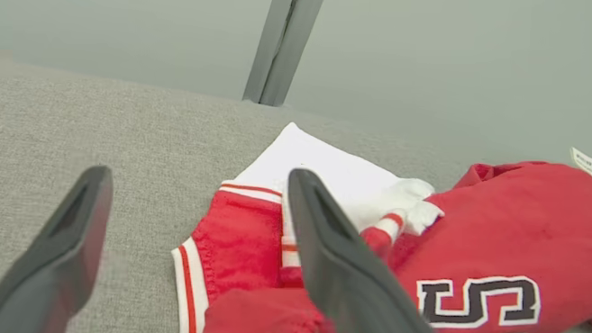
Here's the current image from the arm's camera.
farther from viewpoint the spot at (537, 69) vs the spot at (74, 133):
the spot at (537, 69)
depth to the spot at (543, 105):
37 inches
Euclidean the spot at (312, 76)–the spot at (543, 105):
18 inches
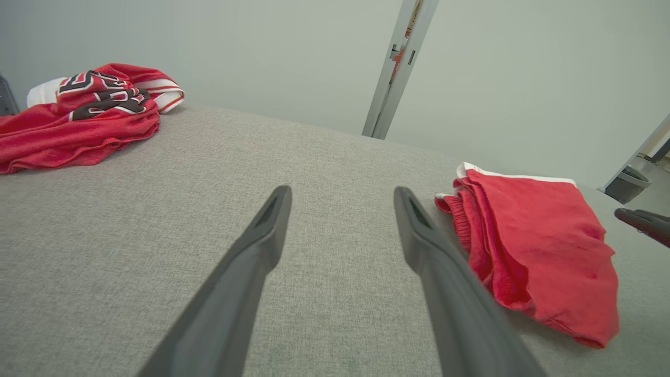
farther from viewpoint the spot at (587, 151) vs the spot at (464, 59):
the spot at (587, 151)
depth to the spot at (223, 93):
27 inches
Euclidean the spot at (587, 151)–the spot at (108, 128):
50 inches
